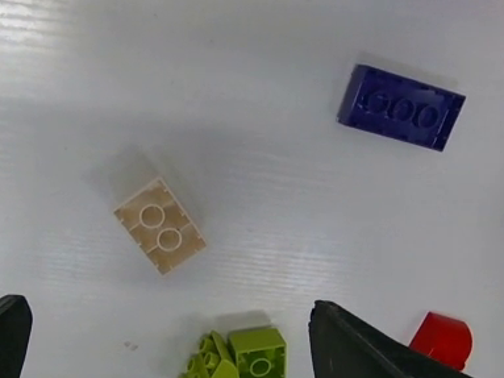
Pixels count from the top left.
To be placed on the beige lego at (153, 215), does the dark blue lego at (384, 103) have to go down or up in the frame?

Down.

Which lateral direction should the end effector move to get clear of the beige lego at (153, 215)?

Right.

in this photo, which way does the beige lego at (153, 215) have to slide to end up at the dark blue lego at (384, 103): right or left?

Right.

